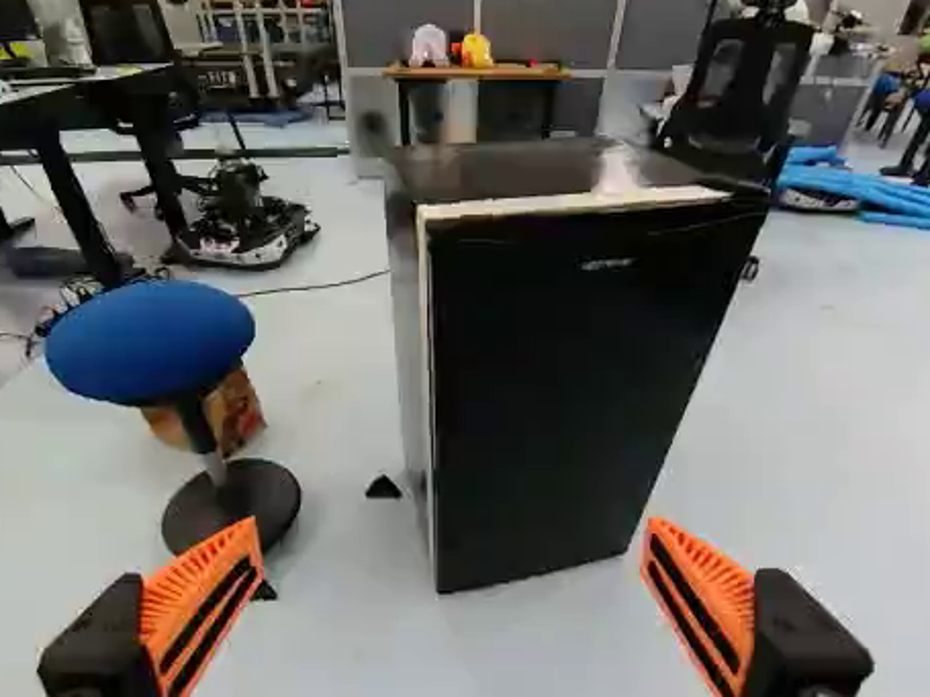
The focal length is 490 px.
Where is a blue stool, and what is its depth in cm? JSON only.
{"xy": [156, 342], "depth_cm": 78.3}
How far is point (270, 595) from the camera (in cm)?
104.2
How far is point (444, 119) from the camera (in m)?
3.189
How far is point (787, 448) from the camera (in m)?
1.399
